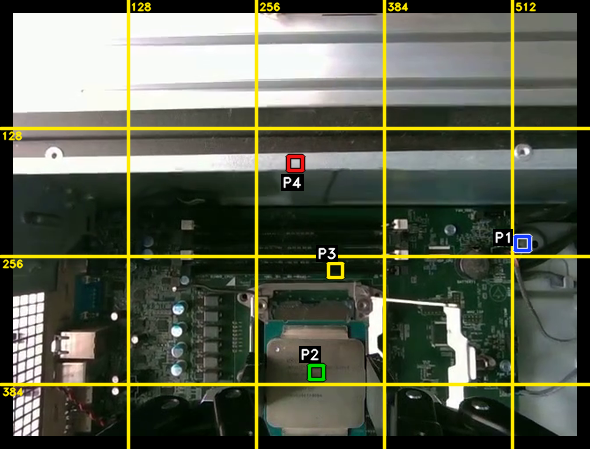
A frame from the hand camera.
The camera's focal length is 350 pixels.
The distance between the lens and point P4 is 4.0 in.
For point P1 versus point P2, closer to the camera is point P2.
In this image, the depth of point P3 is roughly 9.6 in.
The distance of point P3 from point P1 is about 5.7 in.
